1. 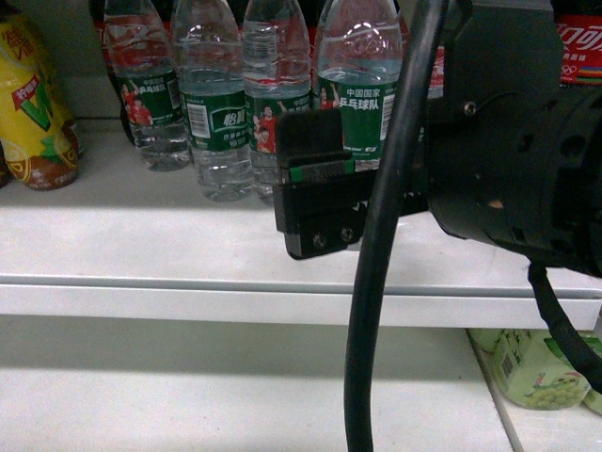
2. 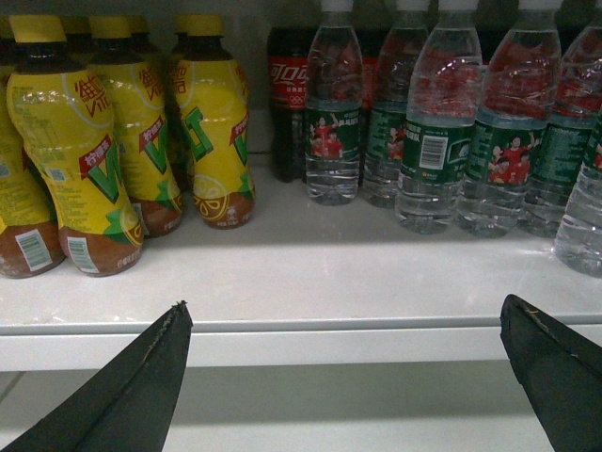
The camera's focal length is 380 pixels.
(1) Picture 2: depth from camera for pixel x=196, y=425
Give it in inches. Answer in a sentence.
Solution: The range from the camera to pixel x=196, y=425 is 18.9 inches.
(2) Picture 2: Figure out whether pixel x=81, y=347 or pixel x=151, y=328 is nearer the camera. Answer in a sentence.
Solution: Between pixel x=151, y=328 and pixel x=81, y=347, the one closer to the camera is pixel x=151, y=328.
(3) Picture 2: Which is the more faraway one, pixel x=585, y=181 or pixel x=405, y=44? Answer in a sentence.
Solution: Seen from the camera, of pixel x=585, y=181 and pixel x=405, y=44 the further one is pixel x=405, y=44.
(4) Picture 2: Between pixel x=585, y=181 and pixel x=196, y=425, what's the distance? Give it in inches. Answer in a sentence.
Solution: Between pixel x=585, y=181 and pixel x=196, y=425, the distance is 19.8 inches.
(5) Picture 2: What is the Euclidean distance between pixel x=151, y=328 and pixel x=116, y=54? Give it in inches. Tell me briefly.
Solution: Straight-line distance, pixel x=151, y=328 to pixel x=116, y=54: 12.2 inches.
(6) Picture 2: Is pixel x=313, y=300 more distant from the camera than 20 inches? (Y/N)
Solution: N.
